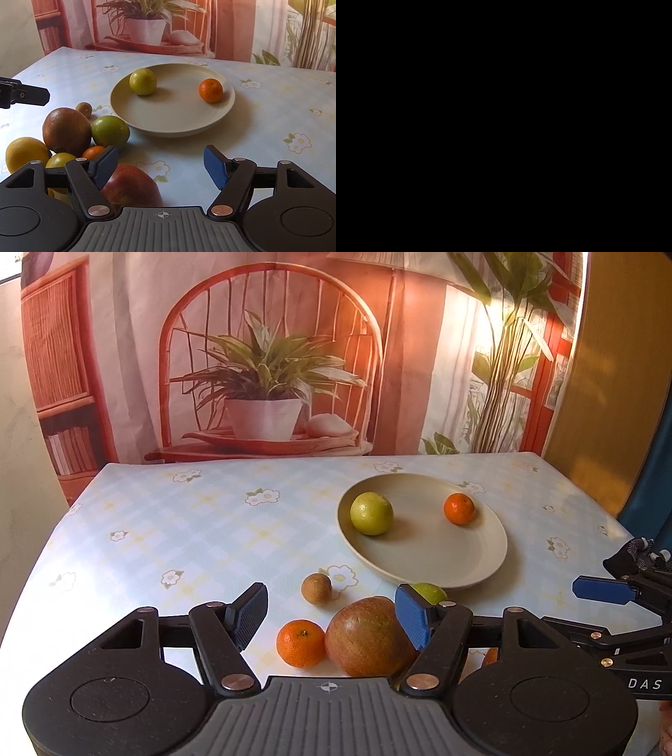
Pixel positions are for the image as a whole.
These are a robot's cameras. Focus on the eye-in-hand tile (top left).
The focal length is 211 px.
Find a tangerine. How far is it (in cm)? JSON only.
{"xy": [210, 89], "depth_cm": 31.6}
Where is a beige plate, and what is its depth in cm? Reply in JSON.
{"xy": [170, 123], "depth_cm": 29.7}
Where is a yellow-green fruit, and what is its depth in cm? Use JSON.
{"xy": [142, 82], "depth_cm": 34.1}
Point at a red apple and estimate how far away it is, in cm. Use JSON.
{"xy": [131, 187], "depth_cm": 15.4}
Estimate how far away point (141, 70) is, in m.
0.35
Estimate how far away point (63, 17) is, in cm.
68.4
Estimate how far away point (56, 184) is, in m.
0.08
